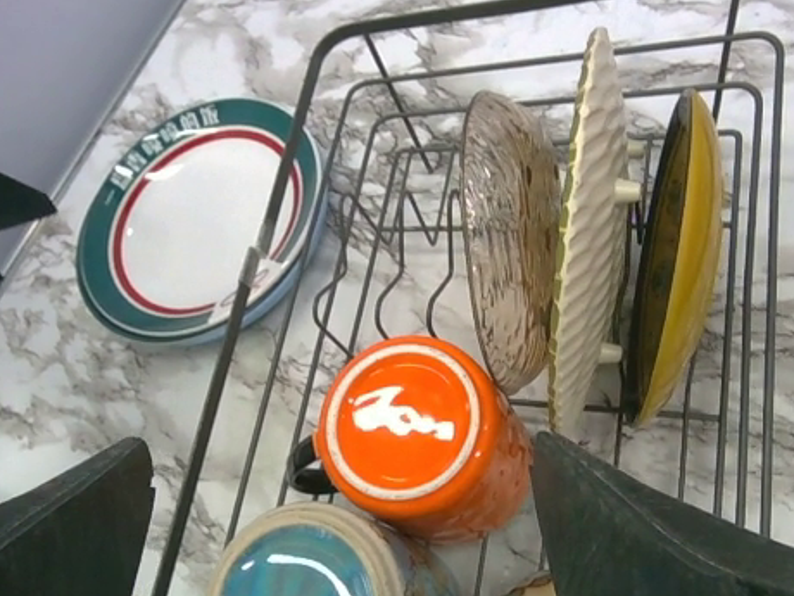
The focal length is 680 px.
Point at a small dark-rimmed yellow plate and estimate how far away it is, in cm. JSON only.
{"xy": [679, 265], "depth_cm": 24.0}
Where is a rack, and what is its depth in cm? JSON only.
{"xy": [729, 446], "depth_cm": 33.9}
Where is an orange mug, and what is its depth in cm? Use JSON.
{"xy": [425, 446], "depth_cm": 28.5}
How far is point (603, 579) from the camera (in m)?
0.10
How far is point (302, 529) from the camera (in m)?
0.26
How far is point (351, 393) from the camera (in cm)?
30.6
